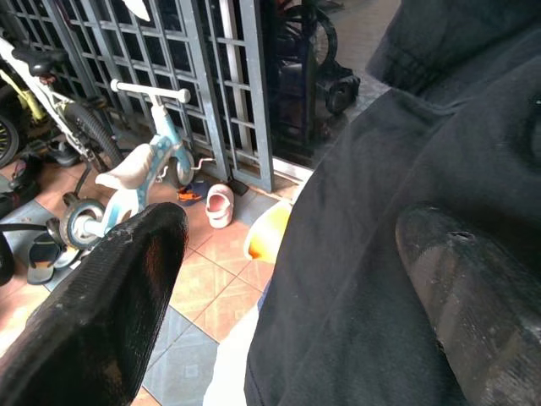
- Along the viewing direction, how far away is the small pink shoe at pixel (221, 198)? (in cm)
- about 118.7 centimetres
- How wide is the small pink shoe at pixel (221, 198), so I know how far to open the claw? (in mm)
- about 95 millimetres
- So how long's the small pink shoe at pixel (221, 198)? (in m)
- about 0.156 metres
